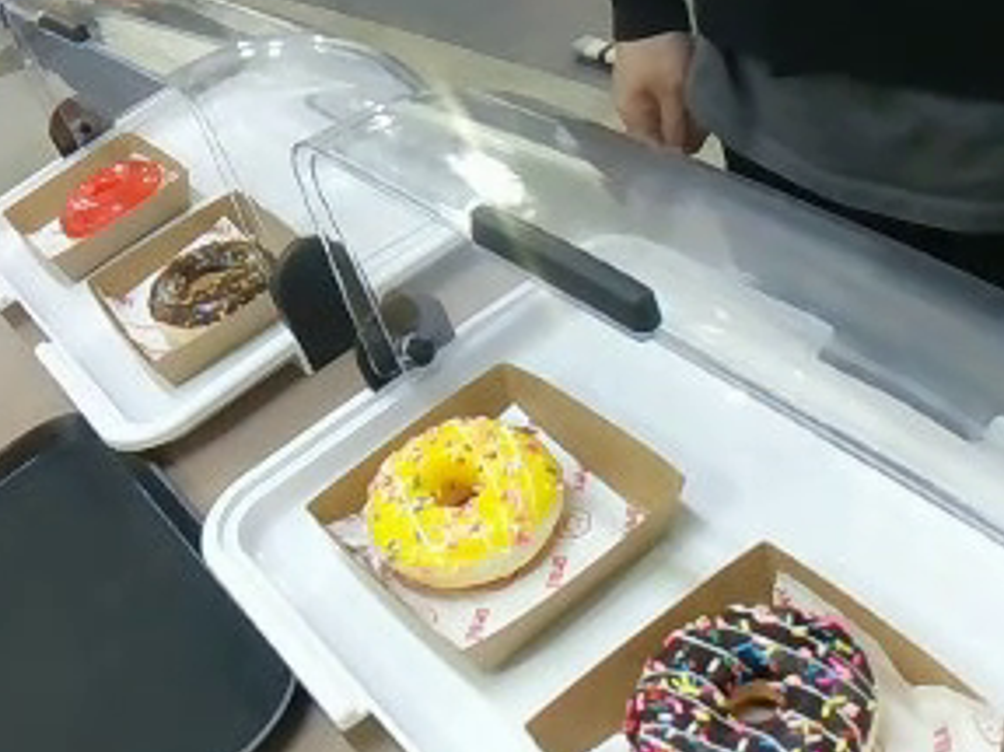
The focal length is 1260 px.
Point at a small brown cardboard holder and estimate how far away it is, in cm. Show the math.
Position in the image: (638, 487)
Edges: (395, 596), (599, 421)
Size in pixels = √((599 - 395)² + (596 - 421)²) = 269 px
Real size ≈ 12.7 cm
Distance from the camera = focal length · real size / size in pixels = 1260 · 12.7 / 269 = 59.5 cm
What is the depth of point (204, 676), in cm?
60.7
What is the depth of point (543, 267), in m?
0.414
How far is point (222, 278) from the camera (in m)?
0.804
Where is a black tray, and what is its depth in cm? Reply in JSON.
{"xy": [33, 680], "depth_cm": 65.2}
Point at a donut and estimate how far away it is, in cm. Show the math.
Position in the image: (746, 722)
Edges: (627, 715), (876, 715)
Size in pixels = 876 - 627 = 249 px
Real size ≈ 9.2 cm
Distance from the camera = focal length · real size / size in pixels = 1260 · 9.2 / 249 = 46.6 cm
